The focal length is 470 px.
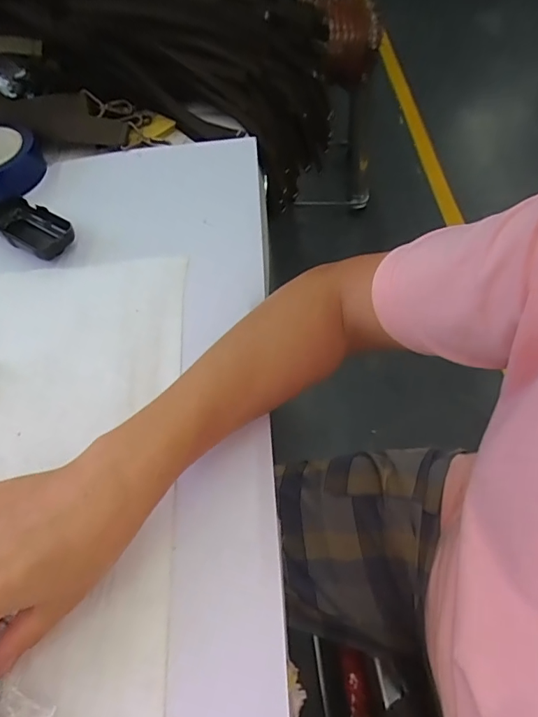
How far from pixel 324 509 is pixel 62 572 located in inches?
12.60

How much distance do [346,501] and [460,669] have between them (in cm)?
22.9

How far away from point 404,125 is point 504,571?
193.1 cm

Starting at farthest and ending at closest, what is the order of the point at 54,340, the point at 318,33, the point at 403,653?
the point at 318,33 > the point at 403,653 > the point at 54,340

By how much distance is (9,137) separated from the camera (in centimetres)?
58.3

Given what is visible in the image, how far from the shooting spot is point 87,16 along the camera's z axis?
61.1cm

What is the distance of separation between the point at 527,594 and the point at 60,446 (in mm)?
341

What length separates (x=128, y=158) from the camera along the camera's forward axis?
59.8 cm

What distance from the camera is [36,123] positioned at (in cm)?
58.1

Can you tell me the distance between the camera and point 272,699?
0.927 feet

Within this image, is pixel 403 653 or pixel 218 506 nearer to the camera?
pixel 218 506

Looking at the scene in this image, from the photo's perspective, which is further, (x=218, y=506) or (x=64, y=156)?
(x=64, y=156)

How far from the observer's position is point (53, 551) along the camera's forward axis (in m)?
0.260

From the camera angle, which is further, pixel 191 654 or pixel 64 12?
pixel 64 12

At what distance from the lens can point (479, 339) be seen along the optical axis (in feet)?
1.001

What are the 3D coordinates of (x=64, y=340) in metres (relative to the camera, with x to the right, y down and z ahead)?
(-0.192, -0.016, 0.437)

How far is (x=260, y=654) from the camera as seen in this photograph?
11.70 inches

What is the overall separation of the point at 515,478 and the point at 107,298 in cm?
38.0

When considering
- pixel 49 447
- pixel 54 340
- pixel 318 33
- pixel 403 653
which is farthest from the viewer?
pixel 318 33

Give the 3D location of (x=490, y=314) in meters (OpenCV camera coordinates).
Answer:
(0.134, -0.026, 0.285)

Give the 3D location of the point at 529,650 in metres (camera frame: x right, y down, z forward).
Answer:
(0.140, 0.157, 0.247)

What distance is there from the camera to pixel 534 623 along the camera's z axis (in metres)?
0.249

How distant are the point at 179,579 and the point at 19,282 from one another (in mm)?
349
